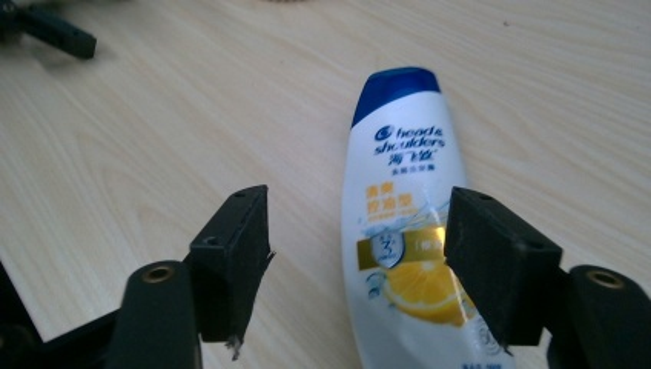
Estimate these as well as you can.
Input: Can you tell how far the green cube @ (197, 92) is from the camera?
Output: No green cube in view.
Input: between the spot at pixel (473, 48) and the spot at pixel (390, 236) which is further from camera
Output: The spot at pixel (473, 48).
Input: Find a bottle. Give the pixel, then the depth in m.
Output: (399, 223), 0.141 metres
